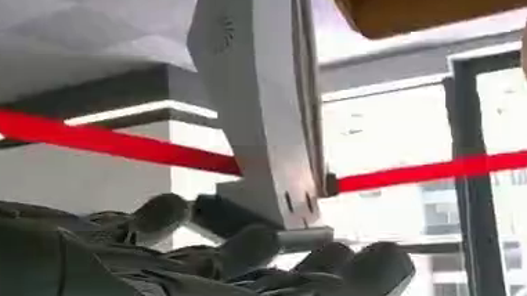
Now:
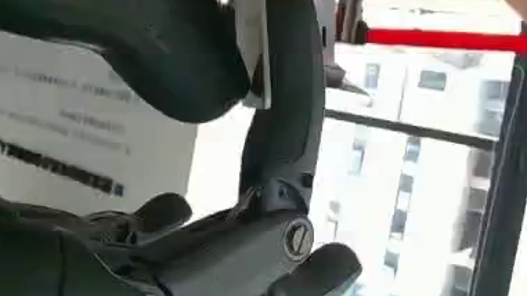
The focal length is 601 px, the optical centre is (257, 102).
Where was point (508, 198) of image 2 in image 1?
[479, 288]
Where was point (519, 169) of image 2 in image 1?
[480, 257]
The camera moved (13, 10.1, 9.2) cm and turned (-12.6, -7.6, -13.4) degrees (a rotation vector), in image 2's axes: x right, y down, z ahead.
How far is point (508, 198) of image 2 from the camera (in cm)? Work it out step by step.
Match in image 1: (479, 288)
Lens distortion: small
Corrected for the turn = (479, 288) rotated by (12.6, 7.6, 13.4) degrees = (524, 212)
Shift in x = 524 − 508 = 16 px
Pixels from centre = 524 − 257 = 267 px
Depth = (focal length × move right − pixels from centre × move ahead) ÷ shift = (601 × 13 − 267 × 9.2) ÷ 16 = (7813 − 2456.4) ÷ 16 = 5356.6 ÷ 16 = 334.8 cm
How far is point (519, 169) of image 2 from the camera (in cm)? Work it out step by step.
Match in image 1: (480, 257)
Lens distortion: small
Corrected for the turn = (480, 257) rotated by (12.6, 7.6, 13.4) degrees = (535, 184)
Shift in x = 535 − 519 = 16 px
Pixels from centre = 535 − 257 = 278 px
Depth = (focal length × move right − pixels from centre × move ahead) ÷ shift = (601 × 13 − 278 × 9.2) ÷ 16 = (7813 − 2557.6) ÷ 16 = 5255.4 ÷ 16 = 328.5 cm
